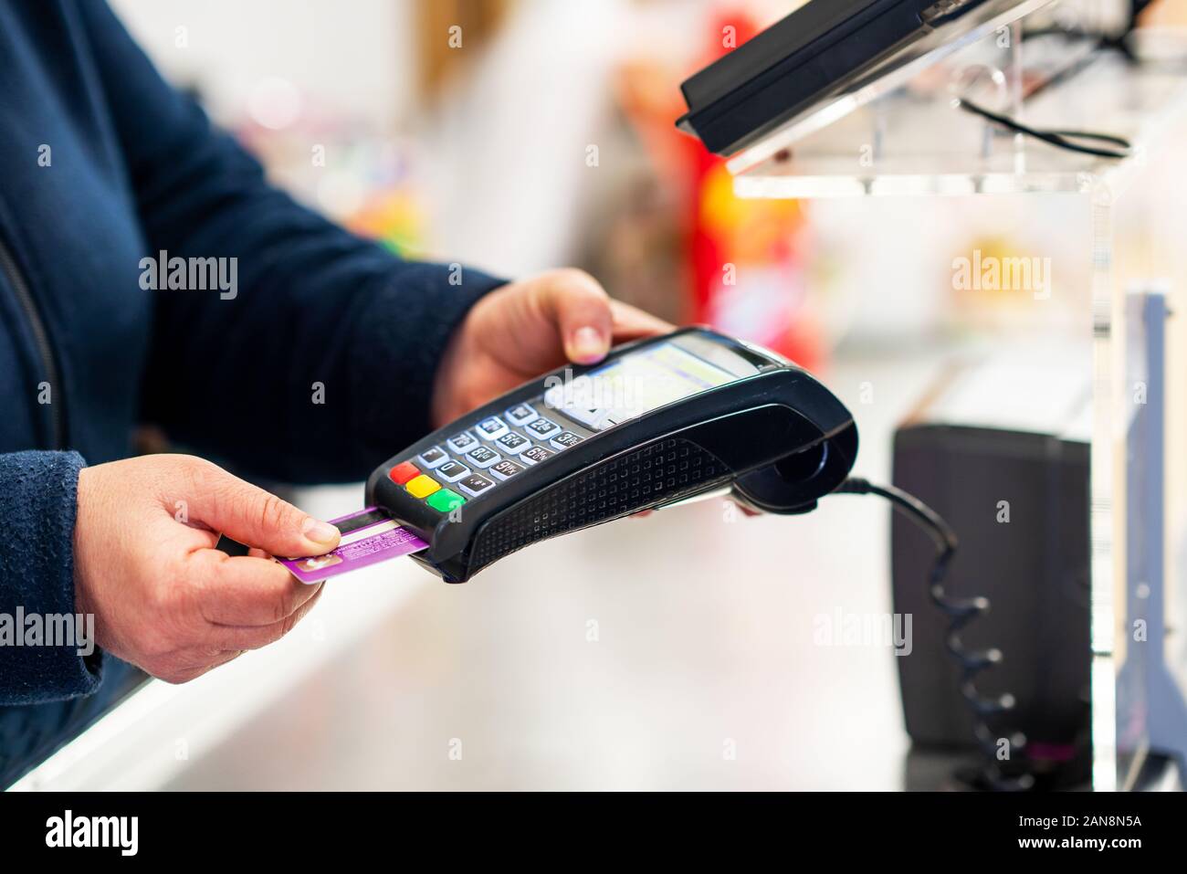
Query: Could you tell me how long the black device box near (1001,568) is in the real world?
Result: around 5.8 inches
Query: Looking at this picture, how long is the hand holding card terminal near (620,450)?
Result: Looks like 7.0 inches.
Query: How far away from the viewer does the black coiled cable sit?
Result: Around 32.6 inches.
